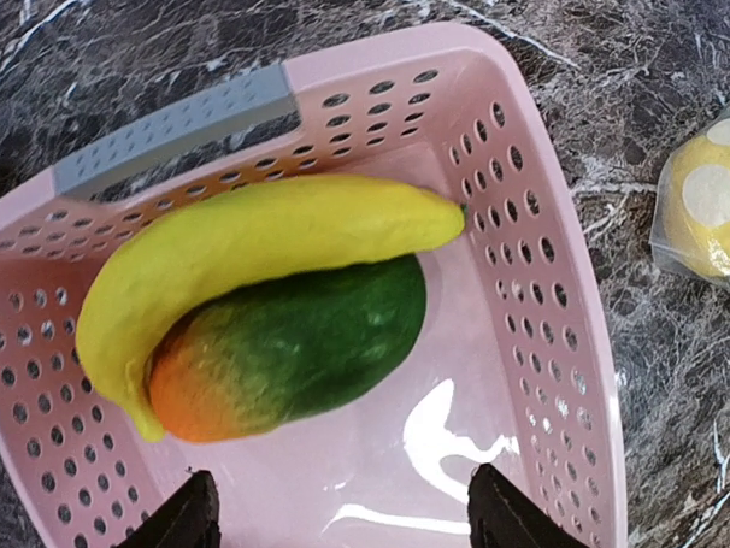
Q: To push the banana off the farther of the photo's left and right edges, which side of it do I poke, right or left?
A: Left
Q: If the image were cropped to keep only x < width / 2, would the banana be cut out?
A: No
Q: Does the left half of the photo contain less or more of the pink basket at <505, 381> than the right half?
A: Less
